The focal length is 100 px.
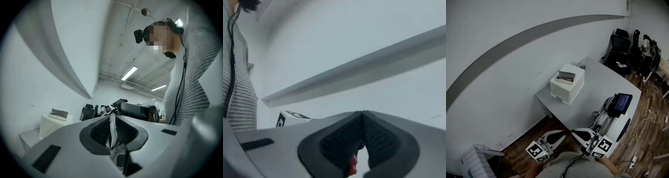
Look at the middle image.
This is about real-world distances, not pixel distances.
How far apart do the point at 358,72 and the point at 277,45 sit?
4.847 feet

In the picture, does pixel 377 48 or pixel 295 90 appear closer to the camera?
pixel 377 48

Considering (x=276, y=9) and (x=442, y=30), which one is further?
(x=276, y=9)

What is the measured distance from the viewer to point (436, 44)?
0.40 metres

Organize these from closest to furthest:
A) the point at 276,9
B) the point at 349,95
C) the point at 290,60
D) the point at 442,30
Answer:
the point at 442,30 → the point at 349,95 → the point at 290,60 → the point at 276,9

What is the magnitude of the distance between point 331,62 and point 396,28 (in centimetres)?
51.8

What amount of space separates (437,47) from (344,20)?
29.92 inches

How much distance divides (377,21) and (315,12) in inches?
34.12

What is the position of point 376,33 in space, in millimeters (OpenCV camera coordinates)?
(254, -349, 522)

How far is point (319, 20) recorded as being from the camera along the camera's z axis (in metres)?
0.91

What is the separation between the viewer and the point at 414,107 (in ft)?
1.67

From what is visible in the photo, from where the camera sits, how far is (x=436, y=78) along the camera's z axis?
0.42m

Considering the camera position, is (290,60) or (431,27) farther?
(290,60)

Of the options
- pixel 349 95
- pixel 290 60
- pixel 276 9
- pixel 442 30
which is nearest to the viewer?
pixel 442 30

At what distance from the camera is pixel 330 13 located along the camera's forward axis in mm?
826

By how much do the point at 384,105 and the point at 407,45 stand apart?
1.433 ft

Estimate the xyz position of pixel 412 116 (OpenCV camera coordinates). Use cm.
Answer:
(47.0, 20.2, 51.7)

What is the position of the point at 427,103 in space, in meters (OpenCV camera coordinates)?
(0.551, 0.129, 0.461)

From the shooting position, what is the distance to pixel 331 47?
75.4 cm

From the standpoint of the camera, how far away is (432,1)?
0.27 m

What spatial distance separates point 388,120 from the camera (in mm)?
85

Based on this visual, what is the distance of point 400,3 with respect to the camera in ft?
1.35

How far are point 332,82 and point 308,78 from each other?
0.689ft
